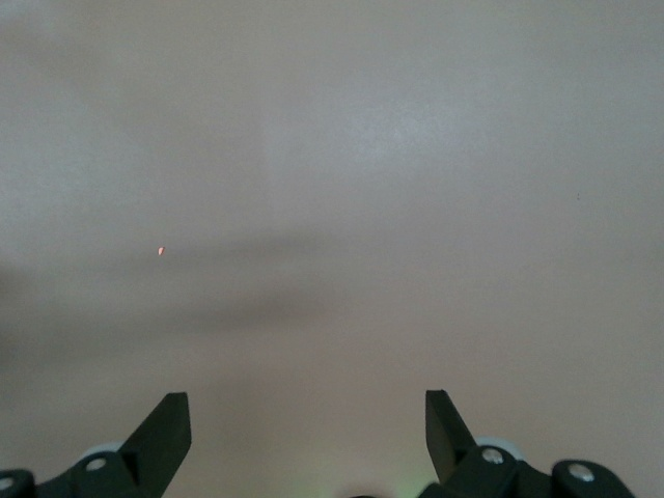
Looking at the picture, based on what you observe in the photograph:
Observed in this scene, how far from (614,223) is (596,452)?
1.321ft

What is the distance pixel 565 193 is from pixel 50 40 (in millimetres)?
797

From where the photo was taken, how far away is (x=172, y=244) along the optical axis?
62.8 cm

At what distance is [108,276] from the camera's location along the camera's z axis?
63.8cm

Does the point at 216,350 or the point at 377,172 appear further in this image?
the point at 216,350

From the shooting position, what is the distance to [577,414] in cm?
68.1

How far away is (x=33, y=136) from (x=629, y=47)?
88.7 cm

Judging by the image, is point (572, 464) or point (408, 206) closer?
point (572, 464)

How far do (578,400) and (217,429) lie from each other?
619 mm

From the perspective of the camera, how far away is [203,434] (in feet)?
2.26

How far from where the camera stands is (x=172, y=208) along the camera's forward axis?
618mm

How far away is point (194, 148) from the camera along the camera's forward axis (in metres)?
0.60

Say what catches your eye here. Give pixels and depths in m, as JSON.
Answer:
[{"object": "crumb", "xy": [160, 252], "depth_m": 0.631}]

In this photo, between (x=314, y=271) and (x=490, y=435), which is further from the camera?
(x=490, y=435)

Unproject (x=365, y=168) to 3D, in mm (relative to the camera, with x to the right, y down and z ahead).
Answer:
(47, -124, 607)

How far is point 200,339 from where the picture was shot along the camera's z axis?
2.156 ft

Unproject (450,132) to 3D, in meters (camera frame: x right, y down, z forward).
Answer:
(0.173, -0.177, 0.597)

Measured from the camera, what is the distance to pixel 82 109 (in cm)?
59.1
